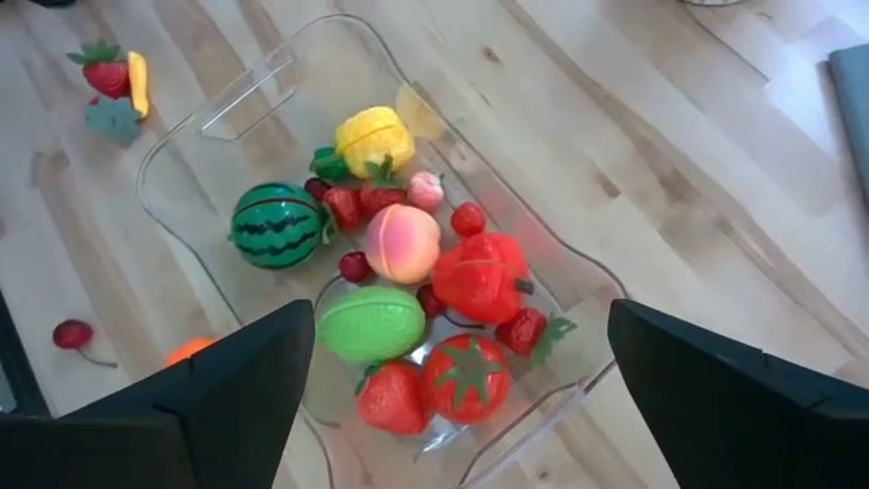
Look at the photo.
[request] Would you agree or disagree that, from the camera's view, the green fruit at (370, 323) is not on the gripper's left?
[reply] disagree
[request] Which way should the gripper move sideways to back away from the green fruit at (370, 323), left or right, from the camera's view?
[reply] right
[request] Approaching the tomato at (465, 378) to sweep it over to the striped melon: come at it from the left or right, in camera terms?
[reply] right
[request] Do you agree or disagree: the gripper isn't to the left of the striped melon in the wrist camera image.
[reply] agree
